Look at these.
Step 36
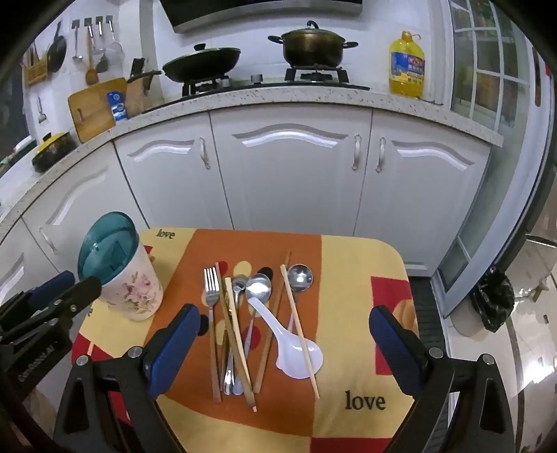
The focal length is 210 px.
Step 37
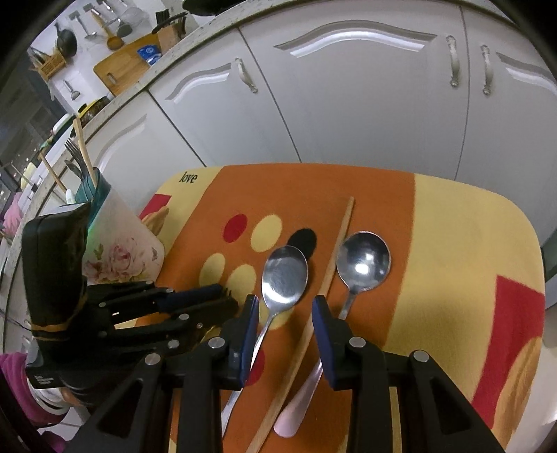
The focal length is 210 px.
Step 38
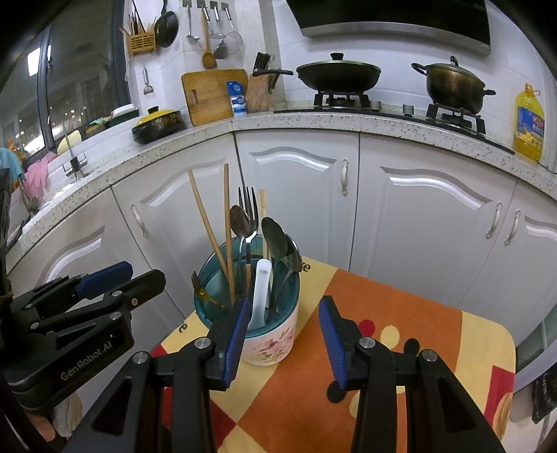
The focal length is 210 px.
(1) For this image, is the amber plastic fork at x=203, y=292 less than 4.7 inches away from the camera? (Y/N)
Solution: N
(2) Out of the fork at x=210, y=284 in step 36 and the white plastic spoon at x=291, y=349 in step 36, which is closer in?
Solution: white plastic spoon
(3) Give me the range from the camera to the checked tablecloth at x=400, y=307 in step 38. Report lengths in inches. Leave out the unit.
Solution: 12.2
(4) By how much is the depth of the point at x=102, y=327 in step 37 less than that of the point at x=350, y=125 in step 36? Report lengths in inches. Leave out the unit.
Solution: 15.0
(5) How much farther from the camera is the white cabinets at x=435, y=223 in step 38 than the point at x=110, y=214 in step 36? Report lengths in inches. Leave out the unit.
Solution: 8.2
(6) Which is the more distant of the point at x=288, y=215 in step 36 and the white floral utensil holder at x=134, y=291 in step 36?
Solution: point at x=288, y=215 in step 36
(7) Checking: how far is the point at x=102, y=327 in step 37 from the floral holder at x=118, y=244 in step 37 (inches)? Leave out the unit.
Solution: 4.5
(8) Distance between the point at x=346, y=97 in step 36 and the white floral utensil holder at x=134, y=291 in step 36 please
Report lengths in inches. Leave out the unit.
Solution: 22.8
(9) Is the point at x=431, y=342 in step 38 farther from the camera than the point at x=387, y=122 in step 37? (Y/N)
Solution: N
